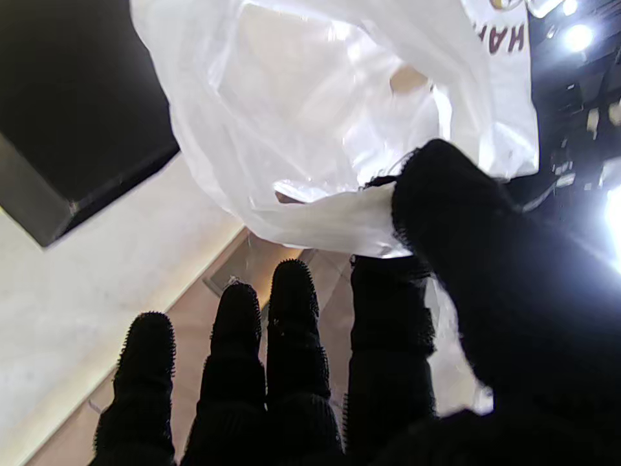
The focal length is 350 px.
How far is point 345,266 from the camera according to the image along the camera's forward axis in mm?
789

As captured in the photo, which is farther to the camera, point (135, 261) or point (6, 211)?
point (135, 261)

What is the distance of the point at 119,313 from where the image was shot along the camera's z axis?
1.717 feet

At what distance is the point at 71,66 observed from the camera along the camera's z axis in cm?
22.6

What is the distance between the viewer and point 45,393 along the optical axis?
461mm

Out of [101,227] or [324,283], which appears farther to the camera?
[324,283]

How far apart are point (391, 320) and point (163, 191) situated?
1.971 ft

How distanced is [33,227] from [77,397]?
30.2cm

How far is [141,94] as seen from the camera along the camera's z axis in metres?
0.254

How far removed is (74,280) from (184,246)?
16.7 centimetres

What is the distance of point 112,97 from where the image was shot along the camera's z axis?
24.0 cm

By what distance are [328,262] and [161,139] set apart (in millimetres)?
546

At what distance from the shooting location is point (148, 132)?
0.830 feet

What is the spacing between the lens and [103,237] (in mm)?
545

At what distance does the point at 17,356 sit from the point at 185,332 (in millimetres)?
212

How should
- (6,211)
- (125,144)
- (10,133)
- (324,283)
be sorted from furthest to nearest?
(324,283) → (6,211) → (125,144) → (10,133)

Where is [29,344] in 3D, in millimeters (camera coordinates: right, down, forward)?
(-374, 149, 466)

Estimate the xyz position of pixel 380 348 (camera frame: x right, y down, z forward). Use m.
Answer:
(0.019, 0.032, 0.098)

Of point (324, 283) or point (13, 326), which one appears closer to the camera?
point (13, 326)

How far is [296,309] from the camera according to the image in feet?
0.406

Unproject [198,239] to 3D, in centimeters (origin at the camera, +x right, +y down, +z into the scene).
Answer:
(-20.0, 1.2, 63.4)

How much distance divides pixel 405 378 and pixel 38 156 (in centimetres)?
23.1

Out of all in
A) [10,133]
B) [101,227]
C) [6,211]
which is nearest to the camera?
[10,133]
